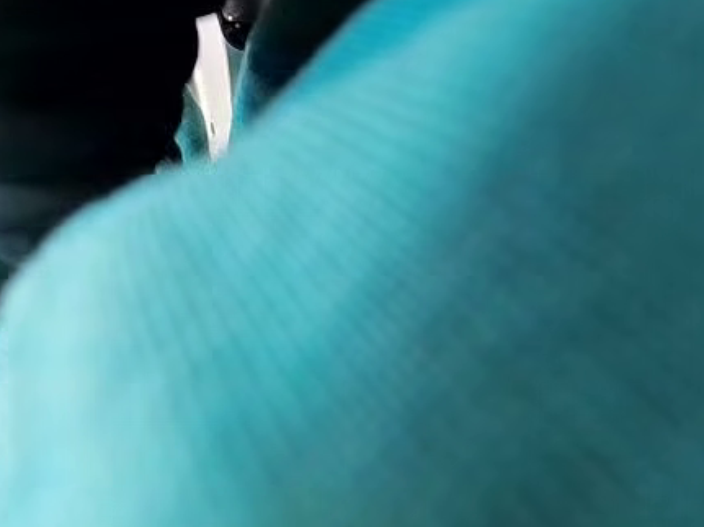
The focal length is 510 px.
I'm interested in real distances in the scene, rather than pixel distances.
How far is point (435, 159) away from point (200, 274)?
3.7 cm

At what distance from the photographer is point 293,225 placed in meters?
0.07

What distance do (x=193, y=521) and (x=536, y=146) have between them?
0.221 ft

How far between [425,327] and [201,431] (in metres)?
0.03

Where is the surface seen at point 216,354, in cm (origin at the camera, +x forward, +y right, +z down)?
(6.9, -1.9, 1.3)

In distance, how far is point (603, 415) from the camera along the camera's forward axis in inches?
2.83

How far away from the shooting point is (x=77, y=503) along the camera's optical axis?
0.07 m

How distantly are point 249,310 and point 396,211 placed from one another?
2.5 centimetres

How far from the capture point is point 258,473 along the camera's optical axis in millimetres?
64

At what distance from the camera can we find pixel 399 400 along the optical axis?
7.2 cm

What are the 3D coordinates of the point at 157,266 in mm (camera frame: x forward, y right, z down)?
(76, -30, 0)

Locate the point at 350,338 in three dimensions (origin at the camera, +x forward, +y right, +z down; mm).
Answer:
(70, 0, 10)

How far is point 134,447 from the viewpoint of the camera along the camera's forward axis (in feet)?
0.21

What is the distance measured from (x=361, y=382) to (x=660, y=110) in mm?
56

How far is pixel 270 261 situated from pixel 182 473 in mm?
30

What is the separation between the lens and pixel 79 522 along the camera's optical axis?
0.06 m

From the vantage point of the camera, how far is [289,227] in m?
0.07

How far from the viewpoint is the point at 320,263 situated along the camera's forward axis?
0.07m
